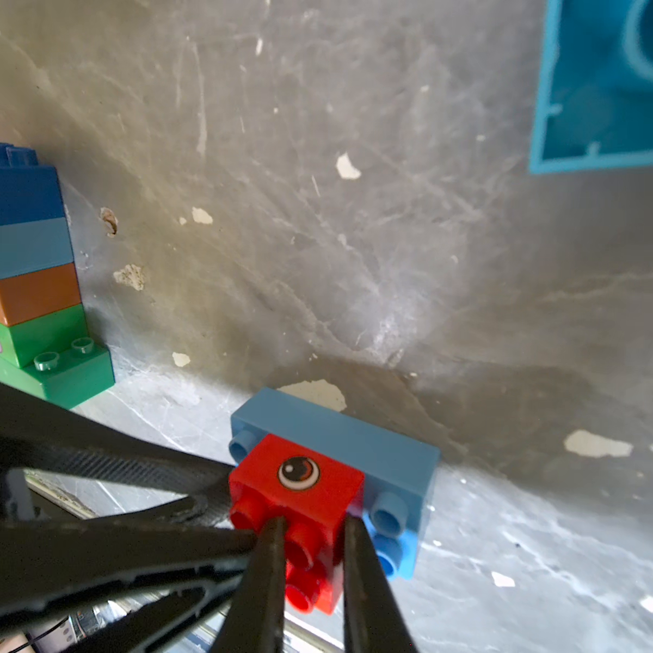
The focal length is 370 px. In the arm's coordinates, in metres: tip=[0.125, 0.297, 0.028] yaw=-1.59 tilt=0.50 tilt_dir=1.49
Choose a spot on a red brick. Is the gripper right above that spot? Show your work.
Red brick: pixel (329, 492)
Going straight down, the gripper lands at: (309, 537)
Error right in the picture ≈ 0.004 m
Error up in the picture ≈ 0.015 m
Picture right, in the arm's axes = (cos(yaw), sin(yaw)) = (cos(-1.59), sin(-1.59)) = (-0.019, -1.000)
Picture up, in the arm's axes = (-sin(yaw), cos(yaw)) = (1.000, -0.019)
Move = error right × picture right + error up × picture up = 0.004 × (-0.019, -1.000) + 0.015 × (1.000, -0.019) = (0.015, -0.004) m
Target = tip + move = (0.125, 0.297) + (0.015, -0.004) = (0.140, 0.293) m
Length of the move = √(0.015² + (-0.004)²) = 0.016 m
Lined up (within 0.02 m)? 0.016 < 0.02, so yes
